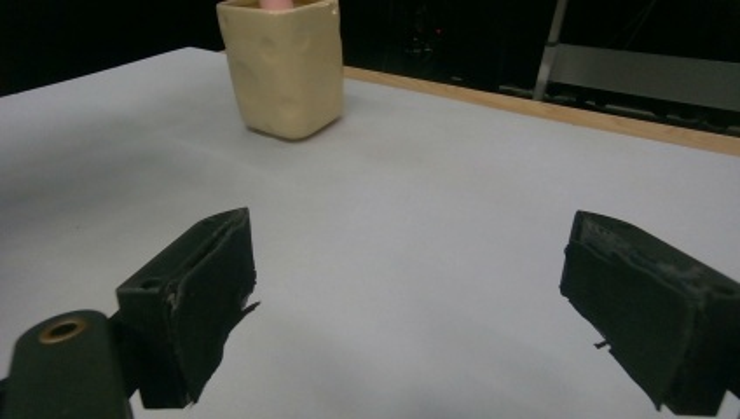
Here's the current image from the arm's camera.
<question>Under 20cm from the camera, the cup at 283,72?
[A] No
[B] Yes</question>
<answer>[A]</answer>
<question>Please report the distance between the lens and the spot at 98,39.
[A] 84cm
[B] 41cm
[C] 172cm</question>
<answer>[A]</answer>
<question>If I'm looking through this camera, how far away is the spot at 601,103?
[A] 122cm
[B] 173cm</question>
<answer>[B]</answer>
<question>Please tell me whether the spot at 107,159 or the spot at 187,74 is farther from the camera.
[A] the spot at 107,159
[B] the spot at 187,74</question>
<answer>[B]</answer>
